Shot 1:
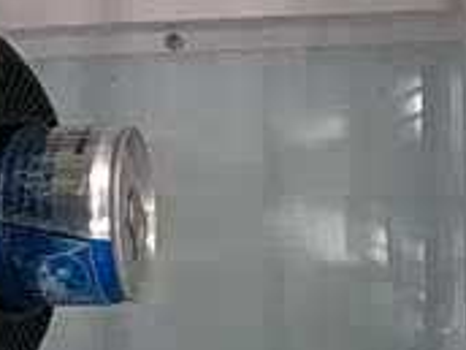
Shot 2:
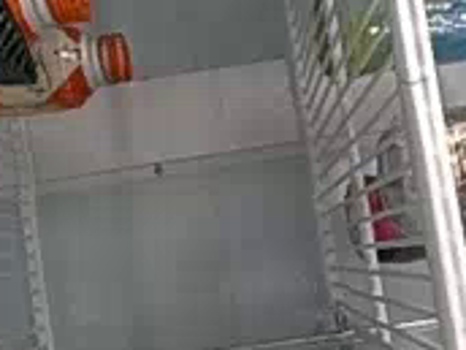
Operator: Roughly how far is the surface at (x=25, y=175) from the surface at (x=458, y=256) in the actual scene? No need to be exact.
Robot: 0.45 m
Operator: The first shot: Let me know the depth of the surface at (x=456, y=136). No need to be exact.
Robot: 0.31 m
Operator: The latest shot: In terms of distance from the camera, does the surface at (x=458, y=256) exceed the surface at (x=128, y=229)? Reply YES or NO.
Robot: NO
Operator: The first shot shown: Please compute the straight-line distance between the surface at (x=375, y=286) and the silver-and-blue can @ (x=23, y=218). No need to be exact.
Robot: 0.21 m
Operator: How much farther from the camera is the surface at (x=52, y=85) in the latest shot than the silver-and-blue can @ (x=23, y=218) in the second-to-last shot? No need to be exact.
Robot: 0.28 m
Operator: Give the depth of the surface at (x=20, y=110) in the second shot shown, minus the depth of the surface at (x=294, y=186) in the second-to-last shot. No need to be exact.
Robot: 0.13 m
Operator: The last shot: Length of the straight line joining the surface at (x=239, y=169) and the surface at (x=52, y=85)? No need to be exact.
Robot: 0.21 m
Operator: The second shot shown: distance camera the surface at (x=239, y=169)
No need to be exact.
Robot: 0.58 m
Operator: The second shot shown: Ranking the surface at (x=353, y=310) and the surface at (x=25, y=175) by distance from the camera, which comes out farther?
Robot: the surface at (x=25, y=175)
